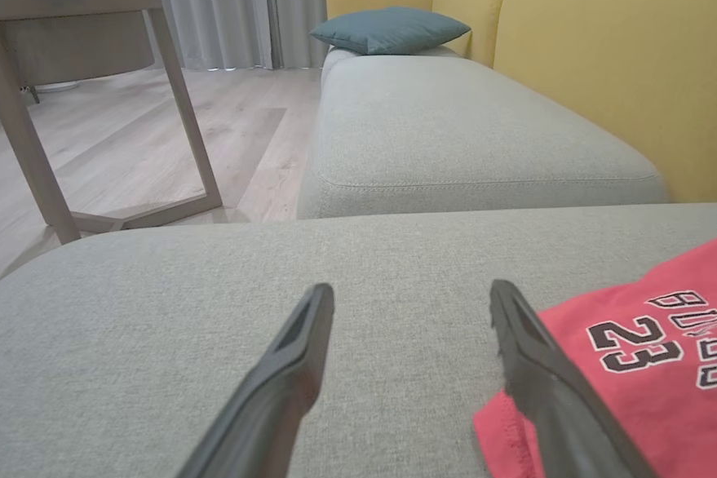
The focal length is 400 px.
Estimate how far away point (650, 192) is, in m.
0.594
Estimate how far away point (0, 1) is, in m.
0.573
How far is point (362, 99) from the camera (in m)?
0.807
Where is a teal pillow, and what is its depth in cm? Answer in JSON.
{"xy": [393, 31], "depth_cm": 145.3}
